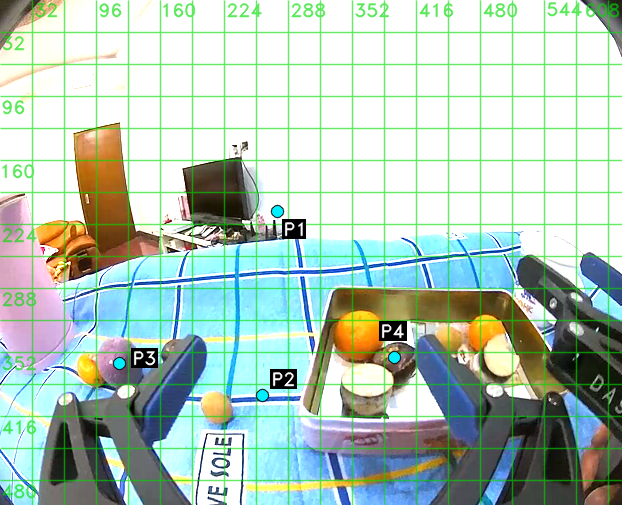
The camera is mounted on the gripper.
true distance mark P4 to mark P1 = 158.8 centimeters.
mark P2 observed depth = 18.1 centimeters.
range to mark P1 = 169.3 centimeters.
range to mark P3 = 15.8 centimeters.
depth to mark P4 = 17.6 centimeters.
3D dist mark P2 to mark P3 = 13.3 centimeters.
